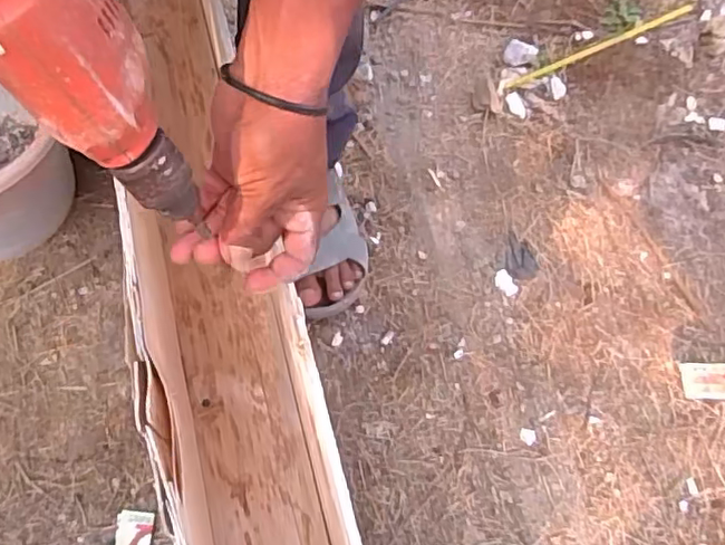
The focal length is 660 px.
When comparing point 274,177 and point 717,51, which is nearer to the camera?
point 274,177

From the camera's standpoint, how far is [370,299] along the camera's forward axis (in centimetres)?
78.8

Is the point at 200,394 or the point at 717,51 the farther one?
the point at 717,51

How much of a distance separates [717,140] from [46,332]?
0.846 metres

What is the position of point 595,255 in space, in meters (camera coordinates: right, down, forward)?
(0.268, -0.018, 0.808)

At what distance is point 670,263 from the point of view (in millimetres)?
804

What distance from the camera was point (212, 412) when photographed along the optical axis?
2.035 feet

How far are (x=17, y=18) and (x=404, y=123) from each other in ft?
2.373

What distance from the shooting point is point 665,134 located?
875 millimetres

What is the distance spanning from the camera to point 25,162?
619 millimetres

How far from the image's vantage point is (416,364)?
2.466 ft

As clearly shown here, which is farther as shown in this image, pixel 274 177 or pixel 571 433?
pixel 571 433

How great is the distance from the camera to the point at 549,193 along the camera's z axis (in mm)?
849

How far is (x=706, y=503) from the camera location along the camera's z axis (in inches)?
27.55

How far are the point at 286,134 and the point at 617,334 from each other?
1.792ft

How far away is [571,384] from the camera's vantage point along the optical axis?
0.744m

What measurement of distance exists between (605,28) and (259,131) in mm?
785

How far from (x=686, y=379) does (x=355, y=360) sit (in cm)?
35.4

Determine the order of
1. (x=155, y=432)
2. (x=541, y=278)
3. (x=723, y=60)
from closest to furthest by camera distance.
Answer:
(x=155, y=432), (x=541, y=278), (x=723, y=60)

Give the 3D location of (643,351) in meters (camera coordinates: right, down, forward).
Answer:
(0.304, 0.088, 0.758)

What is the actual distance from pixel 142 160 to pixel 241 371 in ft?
1.212

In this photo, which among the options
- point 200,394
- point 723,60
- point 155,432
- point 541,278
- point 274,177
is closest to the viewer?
point 274,177

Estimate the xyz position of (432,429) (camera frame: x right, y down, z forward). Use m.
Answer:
(0.072, 0.171, 0.719)
